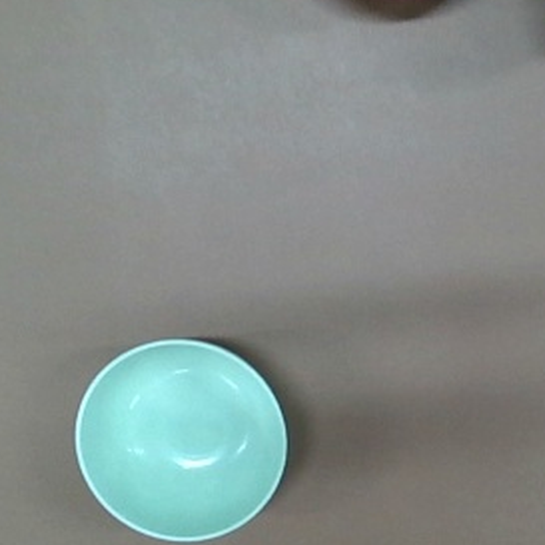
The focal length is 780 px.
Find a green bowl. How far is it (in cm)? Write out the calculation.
Position in the image: (180, 426)
Opposite edges: (76, 440), (286, 440)
Apparent span = 286 − 76 = 210 px
Real span ≈ 13.7 cm
Depth = focal length × real span / apparent span = 780 × 13.7 / 210 = 50.9 cm
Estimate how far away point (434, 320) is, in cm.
53.0
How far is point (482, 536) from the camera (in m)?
0.56
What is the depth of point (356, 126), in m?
0.51
